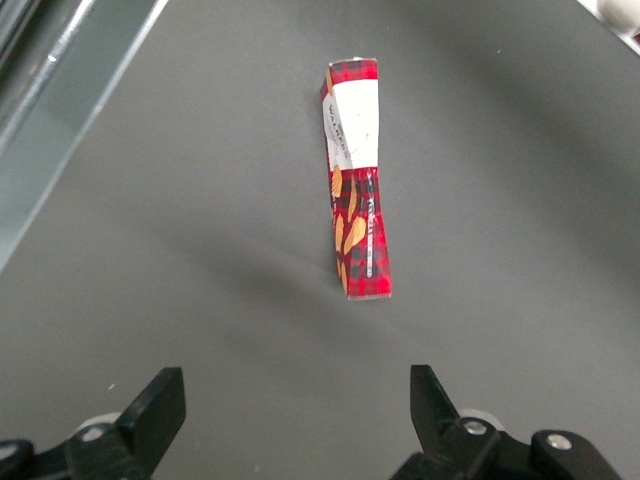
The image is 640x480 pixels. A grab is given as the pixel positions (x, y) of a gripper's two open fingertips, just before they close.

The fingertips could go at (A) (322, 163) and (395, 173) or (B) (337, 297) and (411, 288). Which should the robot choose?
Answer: A

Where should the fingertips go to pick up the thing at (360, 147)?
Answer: [[323, 188], [397, 155]]

